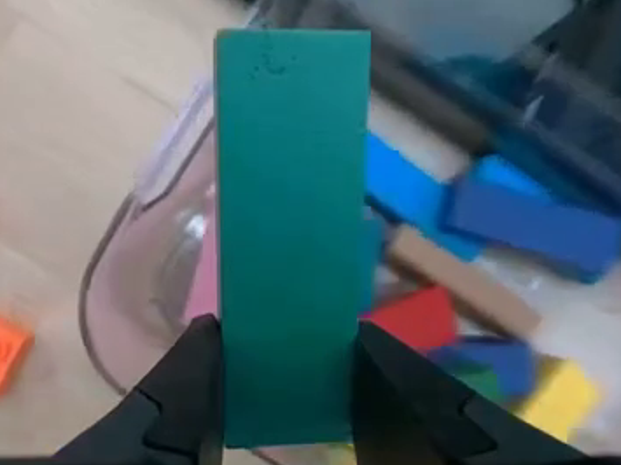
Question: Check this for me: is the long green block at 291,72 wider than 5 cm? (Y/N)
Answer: N

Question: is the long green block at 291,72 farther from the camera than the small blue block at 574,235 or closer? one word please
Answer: closer

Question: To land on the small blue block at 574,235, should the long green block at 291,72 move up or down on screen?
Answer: down

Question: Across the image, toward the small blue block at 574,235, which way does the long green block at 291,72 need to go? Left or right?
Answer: right

